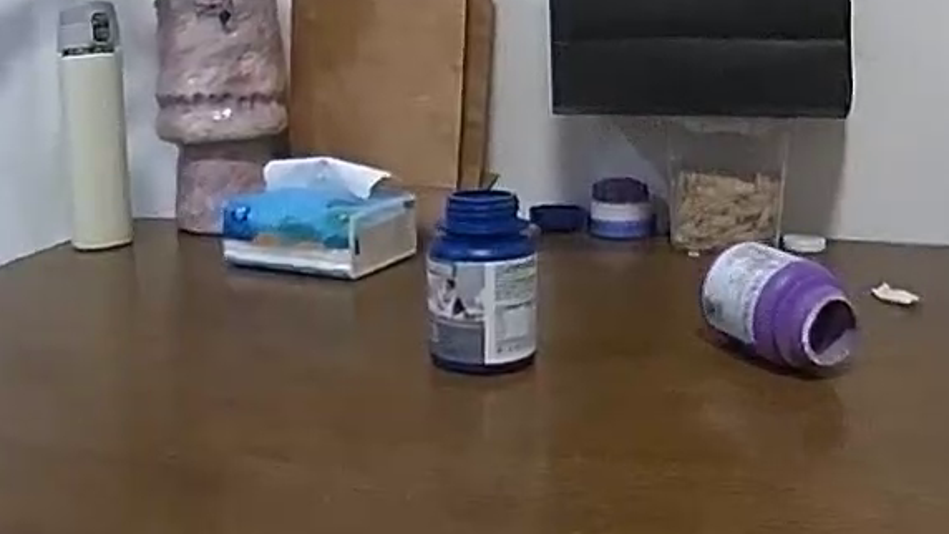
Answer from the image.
1. Please tell me whether the purple bottle or the flower vase is farther from the camera. Answer in JSON.
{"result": "flower vase"}
2. What is the depth value of the tissue box? [centimeters] Answer in JSON.
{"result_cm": 79.8}
3. How wide must the gripper open to fit around the purple bottle? [centimeters] Answer in JSON.
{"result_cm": 6.1}
4. From this photo, how wide is the blue jar? [centimeters] Answer in JSON.
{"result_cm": 6.2}
